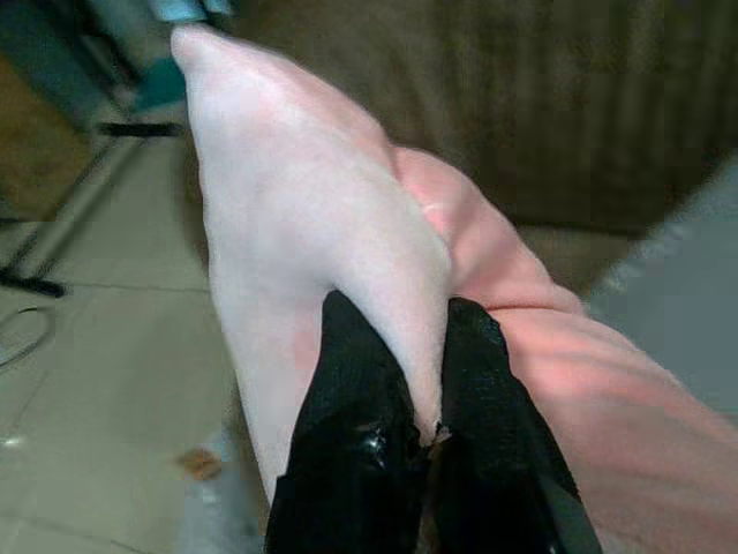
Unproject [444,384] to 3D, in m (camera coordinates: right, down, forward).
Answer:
(0.010, 0.016, 0.067)

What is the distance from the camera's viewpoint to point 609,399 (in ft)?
0.35

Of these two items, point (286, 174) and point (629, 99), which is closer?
point (286, 174)

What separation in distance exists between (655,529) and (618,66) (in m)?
0.45

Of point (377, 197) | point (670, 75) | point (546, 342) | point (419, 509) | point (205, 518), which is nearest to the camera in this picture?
point (419, 509)

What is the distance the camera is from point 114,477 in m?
0.94

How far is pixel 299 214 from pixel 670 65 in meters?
0.44

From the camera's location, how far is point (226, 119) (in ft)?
0.43

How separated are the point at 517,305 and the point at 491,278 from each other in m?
0.01

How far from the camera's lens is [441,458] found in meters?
0.06

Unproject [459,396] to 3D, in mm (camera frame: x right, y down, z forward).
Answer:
(12, 17, 64)

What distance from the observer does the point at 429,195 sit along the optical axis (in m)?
0.12

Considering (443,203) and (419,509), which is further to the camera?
(443,203)

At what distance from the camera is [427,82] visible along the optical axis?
0.47m

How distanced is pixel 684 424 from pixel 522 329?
40 millimetres

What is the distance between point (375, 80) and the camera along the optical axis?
18.39 inches

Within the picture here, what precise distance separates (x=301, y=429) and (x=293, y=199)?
0.06 m

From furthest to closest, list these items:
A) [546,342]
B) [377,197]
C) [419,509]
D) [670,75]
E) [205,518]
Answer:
[205,518], [670,75], [546,342], [377,197], [419,509]

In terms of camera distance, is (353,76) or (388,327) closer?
(388,327)

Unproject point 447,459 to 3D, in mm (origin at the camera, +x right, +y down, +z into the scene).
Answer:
(10, 25, 62)

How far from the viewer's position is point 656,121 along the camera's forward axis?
43.1cm

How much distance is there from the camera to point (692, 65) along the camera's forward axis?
399 millimetres

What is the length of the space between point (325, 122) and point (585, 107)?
0.41 m
